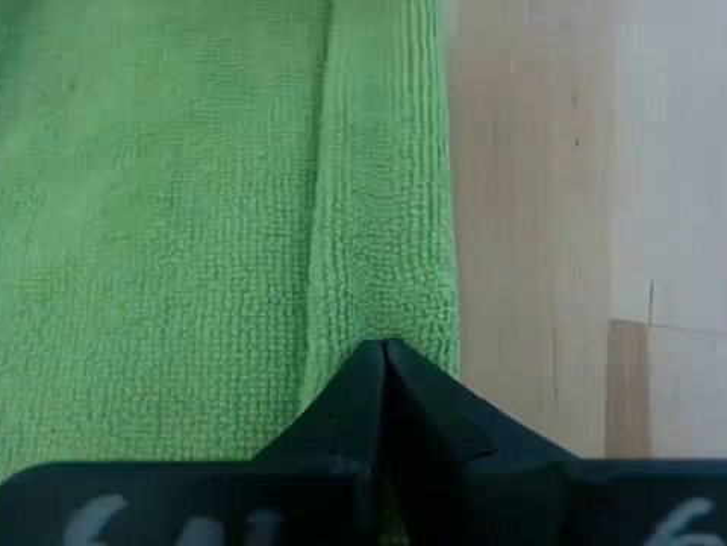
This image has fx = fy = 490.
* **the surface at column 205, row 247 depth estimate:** 12.1 cm.
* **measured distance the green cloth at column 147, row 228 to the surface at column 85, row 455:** 5.6 cm.
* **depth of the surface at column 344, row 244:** 11.1 cm.
